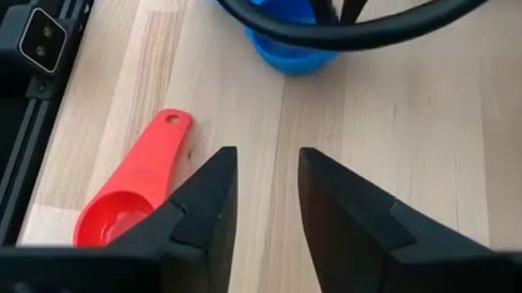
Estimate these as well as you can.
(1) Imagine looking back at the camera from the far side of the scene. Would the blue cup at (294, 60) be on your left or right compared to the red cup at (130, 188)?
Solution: Left
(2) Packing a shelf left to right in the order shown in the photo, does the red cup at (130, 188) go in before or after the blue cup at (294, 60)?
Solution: Before
